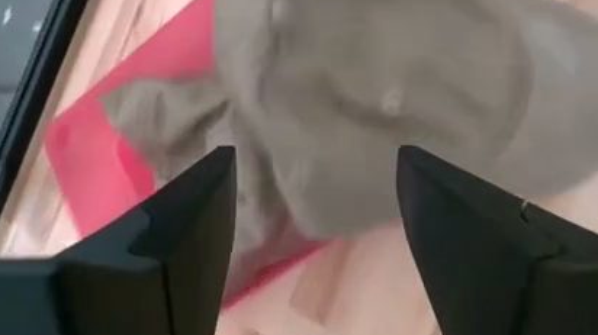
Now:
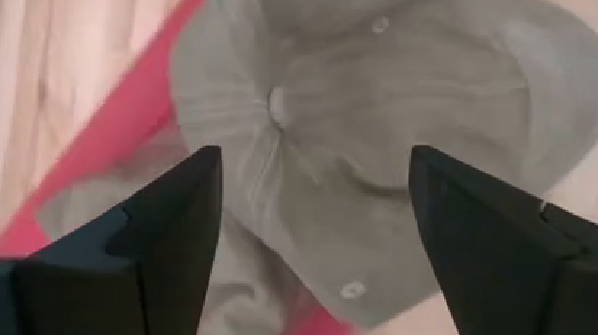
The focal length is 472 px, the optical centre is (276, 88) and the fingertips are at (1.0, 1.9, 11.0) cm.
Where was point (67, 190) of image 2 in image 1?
[129, 84]
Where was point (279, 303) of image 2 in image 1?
[264, 216]
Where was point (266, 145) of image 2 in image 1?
[268, 47]
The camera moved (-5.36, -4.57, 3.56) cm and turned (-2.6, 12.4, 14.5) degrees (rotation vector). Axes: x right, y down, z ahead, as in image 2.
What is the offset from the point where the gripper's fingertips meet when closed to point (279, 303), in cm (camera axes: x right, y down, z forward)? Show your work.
In image 1: (264, 216)
Lens distortion: small
Without the rotation = (264, 216) rotated by (2.6, -12.4, -14.5) degrees = (192, 208)
Shift in y = 208 - 303 = -95 px
Pixels from centre = 208 - 88 = 120 px
Depth = (focal length * move down - pixels from centre * move ahead) / shift = (472 * (-4.57) - 120 * 3.56) / (-95) = (-2157.04 - 427.2) / (-95) = -2584.24 / (-95) = 27.2 cm
Right of the camera = (x - centre x) * depth / focal length = (279 - 276) * 27.2 / 472 = 0.2 cm
Down from the camera = (y - centre y) * depth / focal length = (303 - 88) * 27.2 / 472 = 12.4 cm
Offset = (right, down, depth) - fingertips = (0.2, 12.4, 27.2) - (1.0, 1.9, 11.0) = (-0.8, 10.5, 16.2) cm
If I closed now, would that point be between the fingertips? no
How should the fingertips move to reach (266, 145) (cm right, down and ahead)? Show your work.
In image 1: (268, 47)
Lens distortion: small
Without the rotation = (268, 47) rotated by (2.6, -12.4, -14.5) degrees = (151, 41)
Shift in x = 151 - 266 = -115 px
Pixels from centre = 151 - 276 = -125 px
Depth = (focal length * move right - pixels from centre * move ahead) / shift = (472 * (-5.36) - (-125) * 3.56) / (-115) = (-2529.92 - (-445)) / (-115) = -2084.92 / (-115) = 18.1 cm
Right of the camera = (x - centre x) * depth / focal length = (266 - 276) * 18.1 / 472 = -0.4 cm
Down from the camera = (y - centre y) * depth / focal length = (145 - 88) * 18.1 / 472 = 2.2 cm
Offset = (right, down, depth) - fingertips = (-0.4, 2.2, 18.1) - (1.0, 1.9, 11.0) = (-1.4, 0.3, 7.1) cm
If I closed now, would that point be between the fingertips? no
